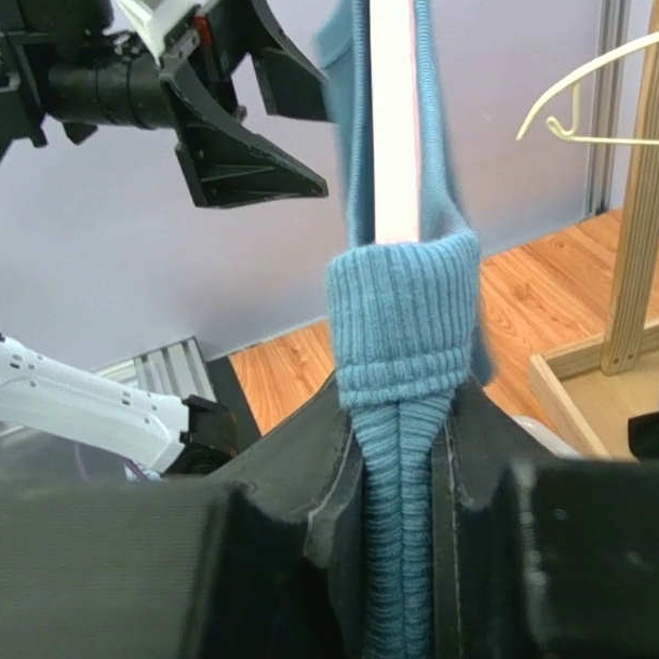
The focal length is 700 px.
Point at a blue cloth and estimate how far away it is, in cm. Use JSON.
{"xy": [403, 287], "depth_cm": 10.0}
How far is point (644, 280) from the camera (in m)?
0.814
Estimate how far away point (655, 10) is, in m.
0.629
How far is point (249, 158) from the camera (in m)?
0.440
